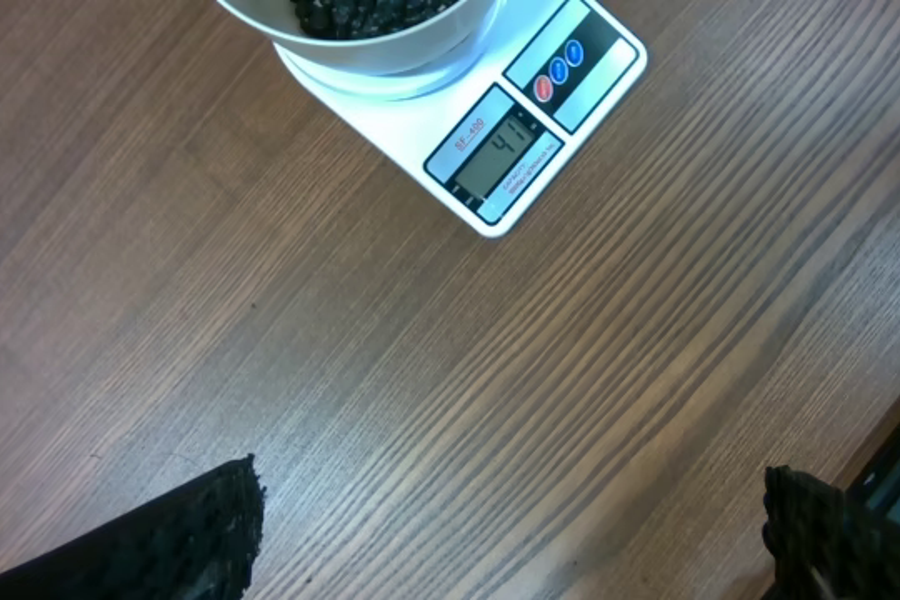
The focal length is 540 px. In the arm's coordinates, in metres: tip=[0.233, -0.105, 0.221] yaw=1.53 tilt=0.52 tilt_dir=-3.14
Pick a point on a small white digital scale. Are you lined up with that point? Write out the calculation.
Small white digital scale: pixel (480, 119)
Going straight down, the gripper lands at: (532, 383)
Error right in the image ≈ -0.030 m
Error up in the image ≈ 0.155 m
Image right, in the arm's axes = (cos(yaw), sin(yaw)) = (cos(1.53), sin(1.53)) = (0.041, 0.999)
Image up, in the arm's axes = (-sin(yaw), cos(yaw)) = (-0.999, 0.041)
Move = error right × image right + error up × image up = -0.030 × (0.041, 0.999) + 0.155 × (-0.999, 0.041) = (-0.156, -0.024) m
New position = tip + move = (0.233, -0.105) + (-0.156, -0.024) = (0.077, -0.129) m
Length of the move = √((-0.156)² + (-0.024)²) = 0.158 m
Lined up (within 0.02 m)? 0.158 ≥ 0.02, so no
